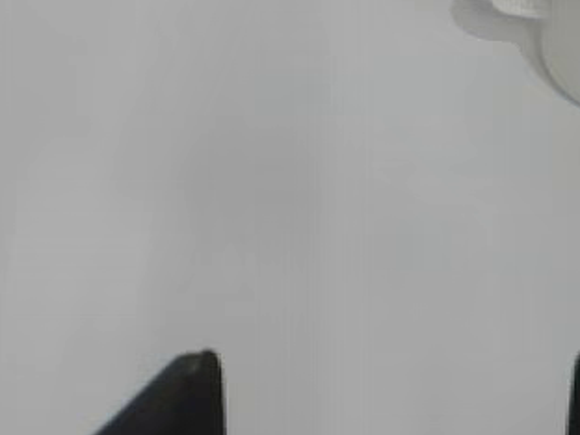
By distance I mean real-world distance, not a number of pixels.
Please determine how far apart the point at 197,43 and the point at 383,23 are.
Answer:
3.6 in.
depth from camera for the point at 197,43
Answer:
17.4 in.
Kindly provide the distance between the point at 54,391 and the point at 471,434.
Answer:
5.6 in.
